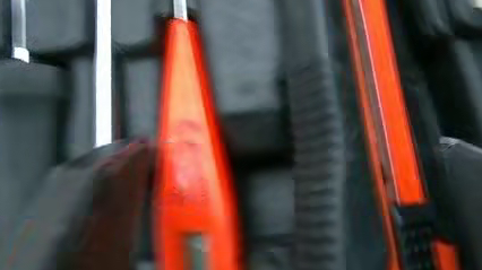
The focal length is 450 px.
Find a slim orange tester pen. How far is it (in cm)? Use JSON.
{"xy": [182, 227], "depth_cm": 10.2}
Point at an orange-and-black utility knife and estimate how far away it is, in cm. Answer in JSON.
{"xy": [336, 137], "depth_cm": 8.6}
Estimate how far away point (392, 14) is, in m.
0.111
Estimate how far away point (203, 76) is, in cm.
11.2
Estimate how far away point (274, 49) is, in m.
0.108
